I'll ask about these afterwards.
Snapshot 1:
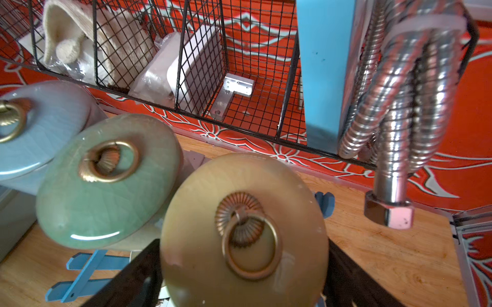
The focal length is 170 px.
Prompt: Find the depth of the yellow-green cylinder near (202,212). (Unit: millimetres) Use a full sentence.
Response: The yellow-green cylinder near (202,212) appears at a camera distance of 75 mm.

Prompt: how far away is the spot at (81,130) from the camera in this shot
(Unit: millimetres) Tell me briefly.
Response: The depth at the spot at (81,130) is 123 mm.

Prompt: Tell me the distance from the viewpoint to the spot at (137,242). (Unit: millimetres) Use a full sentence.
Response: The spot at (137,242) appears at a camera distance of 108 mm.

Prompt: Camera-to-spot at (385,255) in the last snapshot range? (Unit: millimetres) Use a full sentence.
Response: The spot at (385,255) in the last snapshot has a depth from the camera of 380 mm.

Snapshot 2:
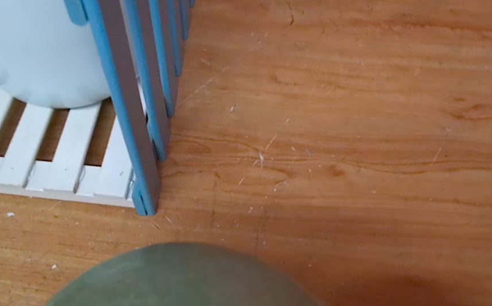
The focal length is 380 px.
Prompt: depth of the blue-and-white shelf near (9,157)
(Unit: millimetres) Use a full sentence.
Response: The depth at the blue-and-white shelf near (9,157) is 222 mm.

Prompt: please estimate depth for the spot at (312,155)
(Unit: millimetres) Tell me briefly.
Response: The spot at (312,155) sits 262 mm from the camera.

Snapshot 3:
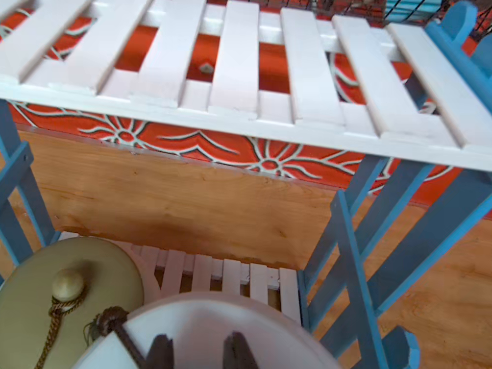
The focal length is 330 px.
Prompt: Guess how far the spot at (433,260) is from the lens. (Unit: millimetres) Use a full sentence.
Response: The range from the camera to the spot at (433,260) is 189 mm.

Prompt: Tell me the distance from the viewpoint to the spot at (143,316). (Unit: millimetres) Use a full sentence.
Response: The range from the camera to the spot at (143,316) is 109 mm.

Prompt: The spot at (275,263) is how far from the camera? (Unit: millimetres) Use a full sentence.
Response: The spot at (275,263) has a depth from the camera of 412 mm.

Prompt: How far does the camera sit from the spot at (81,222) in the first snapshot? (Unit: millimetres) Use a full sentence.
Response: The range from the camera to the spot at (81,222) in the first snapshot is 86 mm.

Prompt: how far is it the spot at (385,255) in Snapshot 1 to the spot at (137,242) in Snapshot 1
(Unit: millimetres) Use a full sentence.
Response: distance from the spot at (385,255) in Snapshot 1 to the spot at (137,242) in Snapshot 1 is roughly 499 mm

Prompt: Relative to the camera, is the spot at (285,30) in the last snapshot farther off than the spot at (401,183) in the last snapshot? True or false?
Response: false

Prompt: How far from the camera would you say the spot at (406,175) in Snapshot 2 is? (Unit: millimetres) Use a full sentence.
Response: The spot at (406,175) in Snapshot 2 has a depth from the camera of 259 mm.

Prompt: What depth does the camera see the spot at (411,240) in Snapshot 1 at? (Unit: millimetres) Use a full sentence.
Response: The spot at (411,240) in Snapshot 1 sits 391 mm from the camera.

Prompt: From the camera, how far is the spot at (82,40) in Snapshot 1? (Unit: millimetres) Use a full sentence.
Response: Along the camera's viewing axis, the spot at (82,40) in Snapshot 1 is 230 mm out.

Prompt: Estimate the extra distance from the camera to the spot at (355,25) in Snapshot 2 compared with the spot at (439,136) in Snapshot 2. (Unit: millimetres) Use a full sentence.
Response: Along the optical axis, the spot at (355,25) in Snapshot 2 is offset behind the spot at (439,136) in Snapshot 2 by 59 mm.

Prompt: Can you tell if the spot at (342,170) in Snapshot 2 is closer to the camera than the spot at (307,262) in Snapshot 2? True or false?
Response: false

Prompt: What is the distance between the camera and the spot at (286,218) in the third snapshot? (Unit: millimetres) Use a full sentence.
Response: The depth at the spot at (286,218) in the third snapshot is 462 mm.

